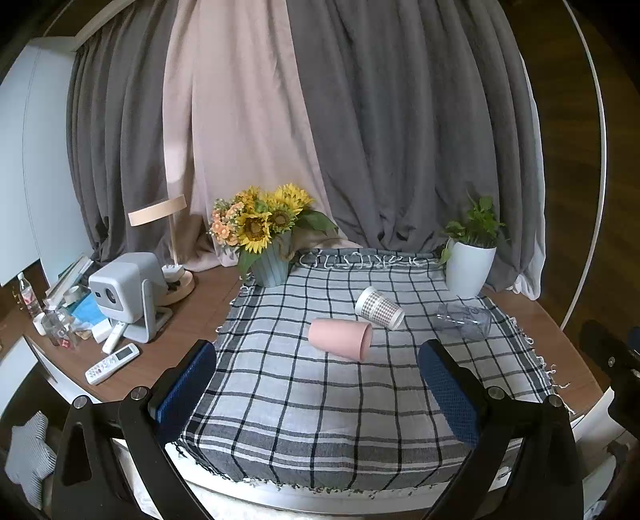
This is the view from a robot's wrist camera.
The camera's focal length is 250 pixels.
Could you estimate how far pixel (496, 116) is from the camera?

428 mm

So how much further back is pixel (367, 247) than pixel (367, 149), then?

178 mm

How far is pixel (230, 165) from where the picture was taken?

641 mm

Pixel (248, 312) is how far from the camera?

580 mm

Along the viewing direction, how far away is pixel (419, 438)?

276 mm

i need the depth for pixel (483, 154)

497 mm

